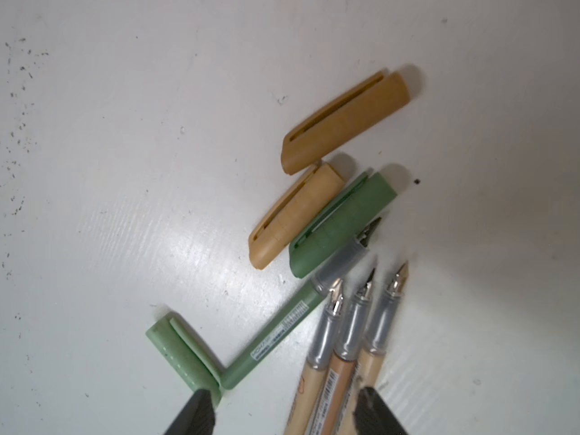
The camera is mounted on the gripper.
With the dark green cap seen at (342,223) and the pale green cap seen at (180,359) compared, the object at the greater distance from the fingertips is the pale green cap.
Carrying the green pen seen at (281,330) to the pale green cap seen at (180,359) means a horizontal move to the left in the frame.
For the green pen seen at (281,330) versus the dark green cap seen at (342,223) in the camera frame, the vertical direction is down.
